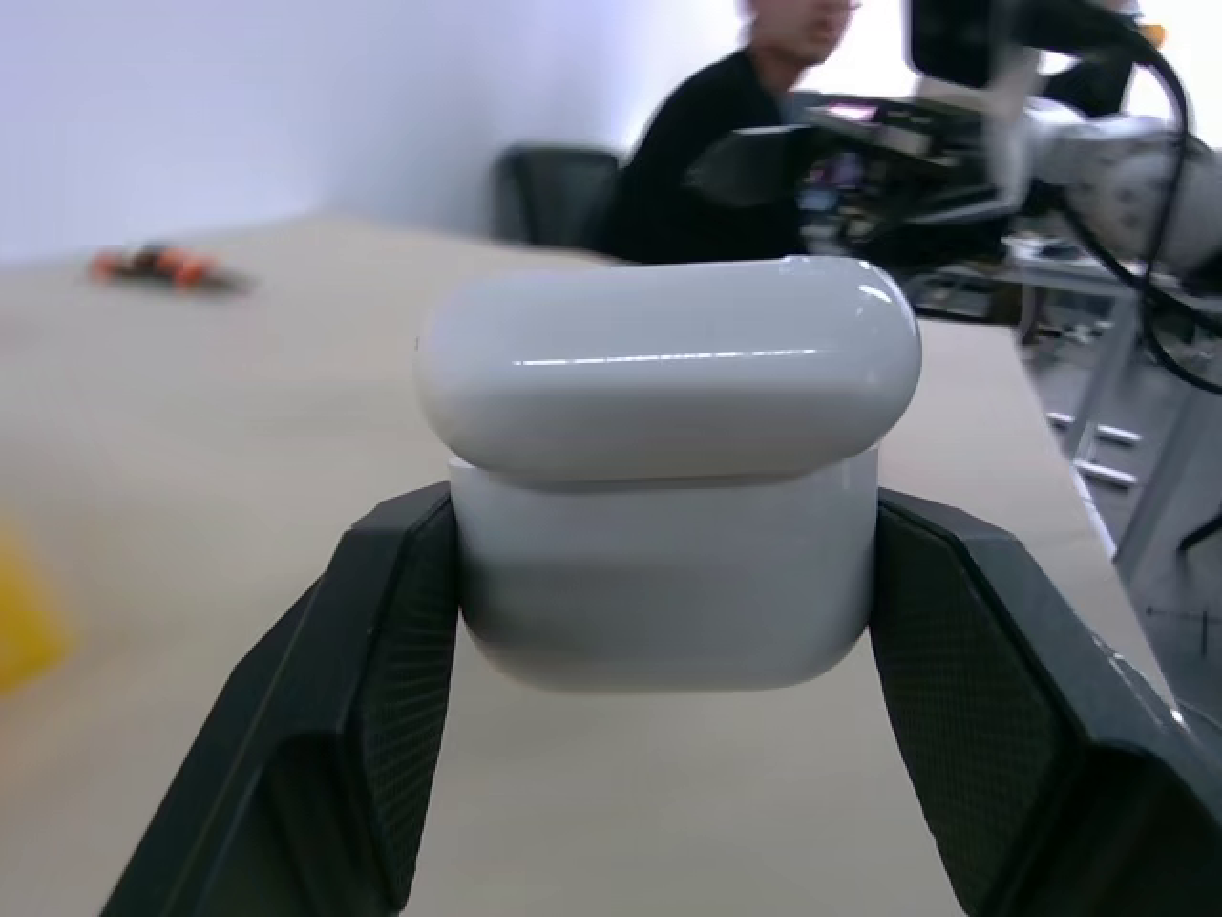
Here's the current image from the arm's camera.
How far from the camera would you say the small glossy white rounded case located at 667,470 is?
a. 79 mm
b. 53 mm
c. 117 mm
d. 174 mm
a
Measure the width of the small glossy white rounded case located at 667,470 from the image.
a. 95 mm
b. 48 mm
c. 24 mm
b
